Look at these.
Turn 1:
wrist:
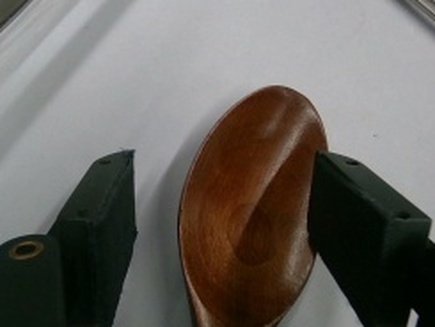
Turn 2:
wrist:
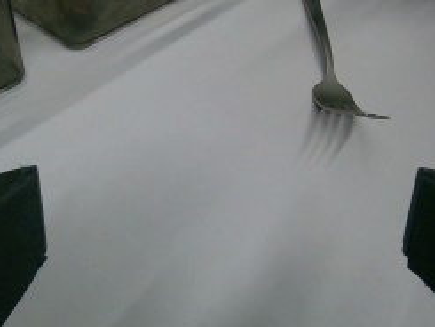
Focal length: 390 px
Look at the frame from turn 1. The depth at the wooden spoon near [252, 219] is 9cm.
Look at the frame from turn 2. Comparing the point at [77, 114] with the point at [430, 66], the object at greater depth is the point at [430, 66].
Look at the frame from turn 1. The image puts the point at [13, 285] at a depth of 5cm.
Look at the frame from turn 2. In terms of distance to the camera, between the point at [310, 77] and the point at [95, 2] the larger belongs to the point at [310, 77].
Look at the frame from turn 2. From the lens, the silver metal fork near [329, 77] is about 24cm away.
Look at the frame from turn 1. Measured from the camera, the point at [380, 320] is 7cm away.
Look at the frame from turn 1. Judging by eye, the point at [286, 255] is 9cm from the camera.
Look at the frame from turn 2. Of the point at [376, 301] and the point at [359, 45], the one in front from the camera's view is the point at [376, 301].
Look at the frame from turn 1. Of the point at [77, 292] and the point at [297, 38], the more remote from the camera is the point at [297, 38].
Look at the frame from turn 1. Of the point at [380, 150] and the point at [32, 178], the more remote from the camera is the point at [380, 150].
